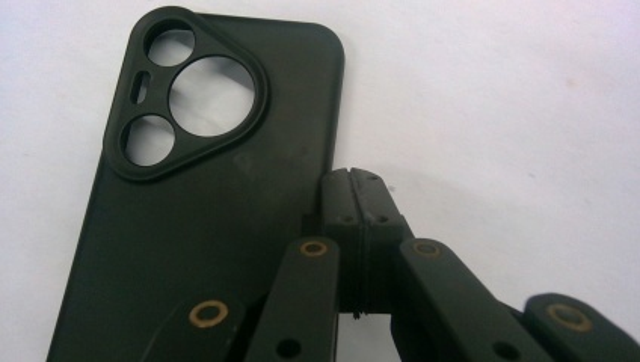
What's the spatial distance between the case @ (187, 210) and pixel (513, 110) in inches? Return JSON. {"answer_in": 4.5}
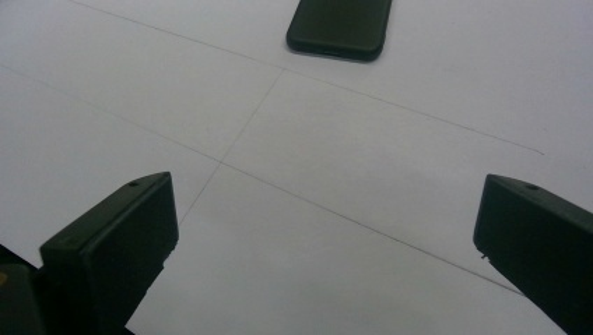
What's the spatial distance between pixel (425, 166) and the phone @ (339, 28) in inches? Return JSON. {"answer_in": 5.3}
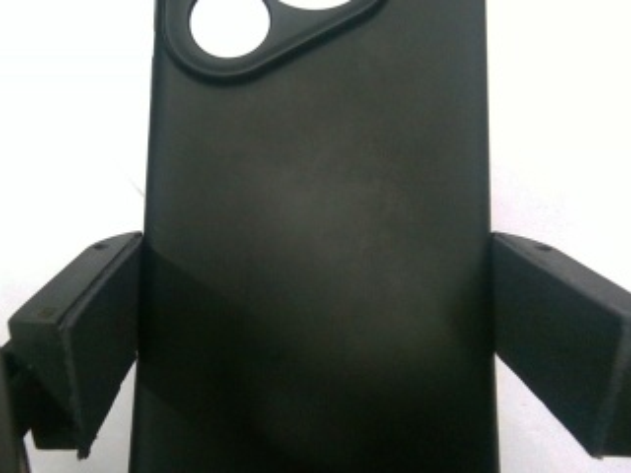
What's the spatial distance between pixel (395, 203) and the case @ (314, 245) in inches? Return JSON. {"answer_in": 0.7}
